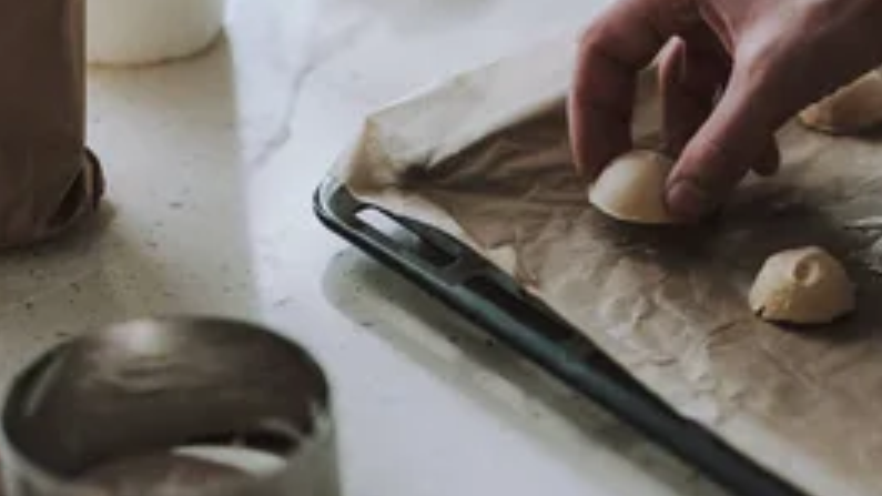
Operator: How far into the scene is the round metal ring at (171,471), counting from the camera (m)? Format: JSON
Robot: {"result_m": 1.009}
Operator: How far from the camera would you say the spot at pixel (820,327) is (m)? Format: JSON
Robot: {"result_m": 1.096}
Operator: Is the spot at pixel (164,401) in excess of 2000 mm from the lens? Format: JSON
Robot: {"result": false}
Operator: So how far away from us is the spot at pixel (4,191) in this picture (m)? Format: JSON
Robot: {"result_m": 1.102}
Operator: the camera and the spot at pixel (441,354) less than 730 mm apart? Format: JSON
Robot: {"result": false}
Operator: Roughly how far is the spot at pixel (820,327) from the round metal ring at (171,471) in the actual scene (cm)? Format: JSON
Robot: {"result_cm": 21.6}
